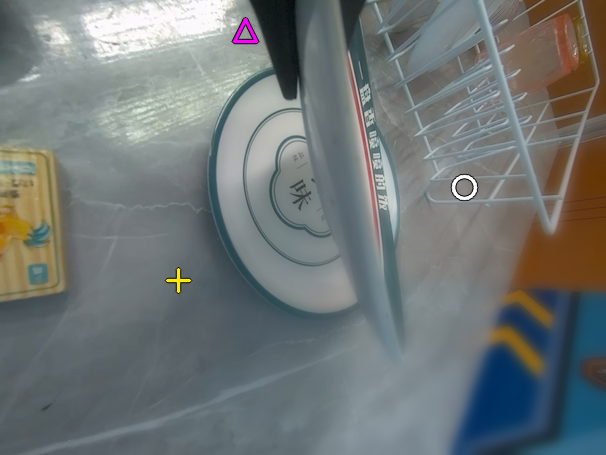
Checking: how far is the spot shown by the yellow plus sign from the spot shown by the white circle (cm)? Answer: 39
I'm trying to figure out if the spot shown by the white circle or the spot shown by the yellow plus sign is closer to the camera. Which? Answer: spot shown by the yellow plus sign
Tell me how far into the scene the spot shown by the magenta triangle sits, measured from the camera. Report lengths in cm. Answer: 20
